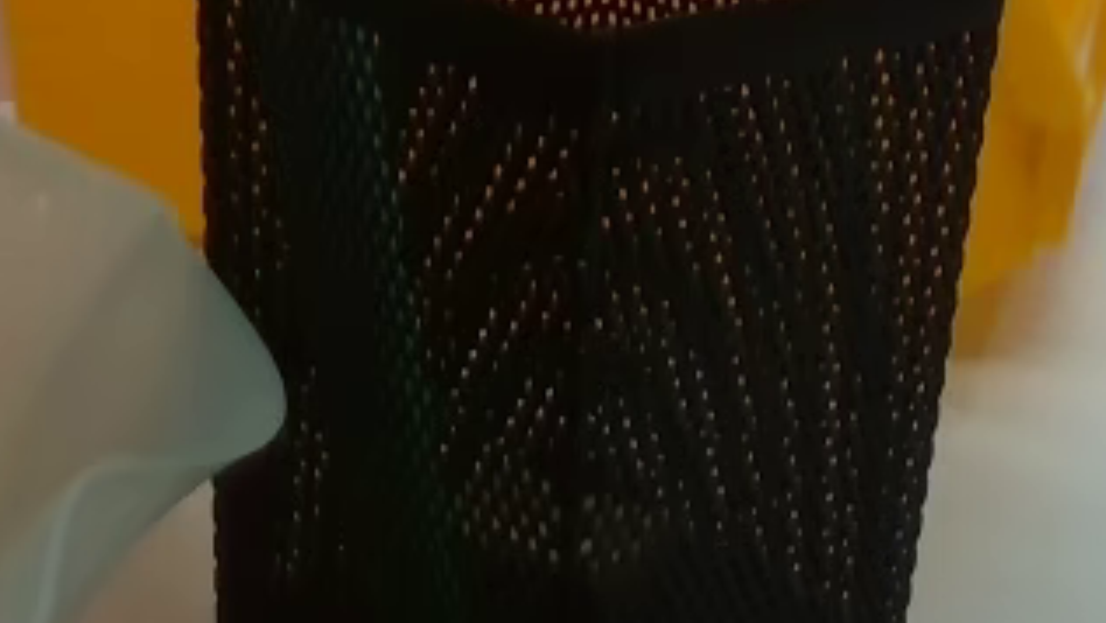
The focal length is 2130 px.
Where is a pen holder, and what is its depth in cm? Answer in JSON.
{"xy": [589, 159], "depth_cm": 21.8}
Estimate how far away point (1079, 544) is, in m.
0.354
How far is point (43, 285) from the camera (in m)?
0.307
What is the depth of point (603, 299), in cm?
22.9
